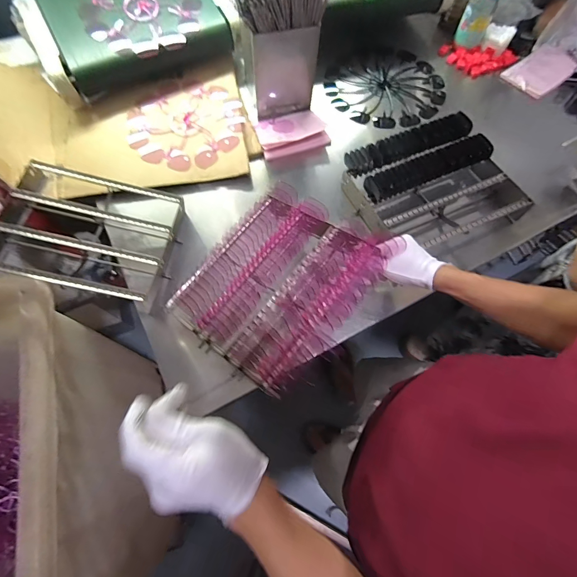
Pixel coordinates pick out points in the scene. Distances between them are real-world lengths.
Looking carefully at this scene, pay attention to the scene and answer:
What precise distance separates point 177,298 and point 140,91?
62.1 cm

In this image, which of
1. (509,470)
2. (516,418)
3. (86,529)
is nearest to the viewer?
(509,470)

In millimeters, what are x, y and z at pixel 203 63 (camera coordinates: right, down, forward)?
(-230, -603, 864)

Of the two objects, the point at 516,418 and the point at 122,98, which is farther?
the point at 122,98

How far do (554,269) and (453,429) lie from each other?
0.540 m

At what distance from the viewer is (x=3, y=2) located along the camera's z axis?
827mm

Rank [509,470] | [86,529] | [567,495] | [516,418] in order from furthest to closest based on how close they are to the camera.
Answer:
[86,529] → [516,418] → [509,470] → [567,495]

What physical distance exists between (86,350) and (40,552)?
0.410 metres

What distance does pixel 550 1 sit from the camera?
3.062 feet

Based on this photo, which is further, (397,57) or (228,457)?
(397,57)

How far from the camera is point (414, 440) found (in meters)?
0.357

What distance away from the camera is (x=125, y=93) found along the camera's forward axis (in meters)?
0.833

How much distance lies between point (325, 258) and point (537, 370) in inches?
13.77

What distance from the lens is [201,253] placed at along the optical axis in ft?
2.360

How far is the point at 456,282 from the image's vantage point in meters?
0.500

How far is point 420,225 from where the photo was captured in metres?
0.740

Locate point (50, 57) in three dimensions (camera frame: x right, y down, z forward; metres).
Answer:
(-0.551, -0.535, 0.743)

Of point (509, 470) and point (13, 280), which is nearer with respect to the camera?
point (509, 470)

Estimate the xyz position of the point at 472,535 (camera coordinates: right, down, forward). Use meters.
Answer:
(0.130, 0.174, 0.231)

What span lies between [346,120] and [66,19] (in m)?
0.721

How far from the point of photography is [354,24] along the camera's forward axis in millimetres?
950

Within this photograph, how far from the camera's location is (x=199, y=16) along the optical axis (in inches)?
32.25

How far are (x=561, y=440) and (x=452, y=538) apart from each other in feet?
0.348
